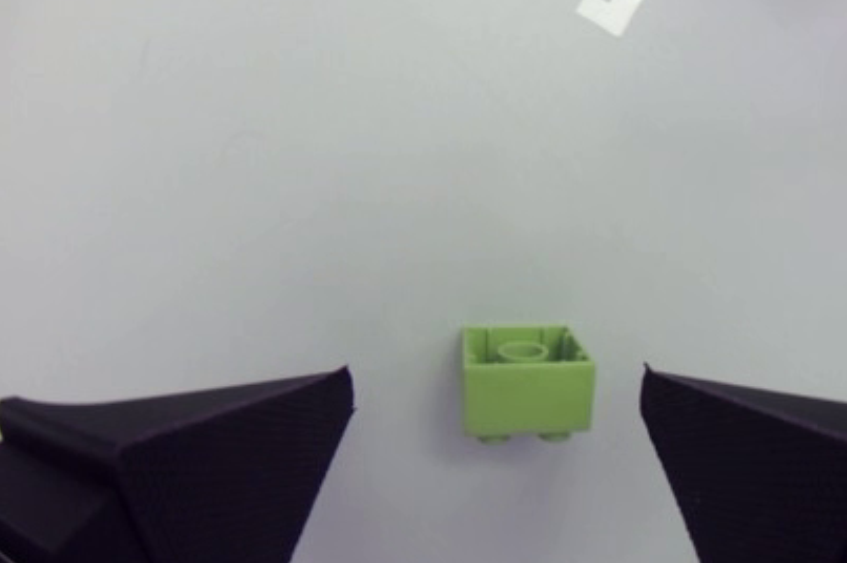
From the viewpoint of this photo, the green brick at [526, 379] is 10.8 centimeters away.
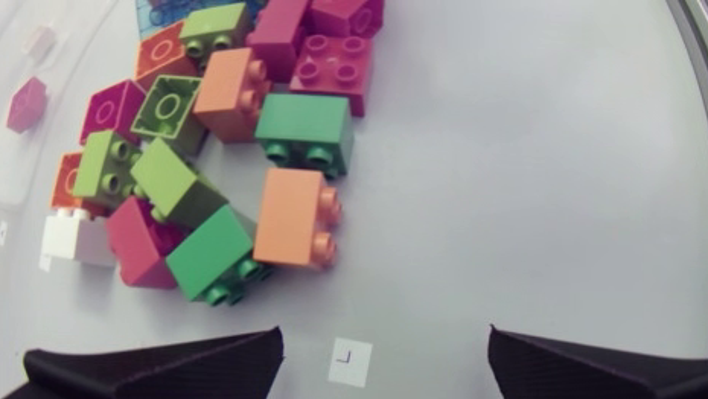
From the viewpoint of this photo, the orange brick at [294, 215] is 10.8 centimeters away.
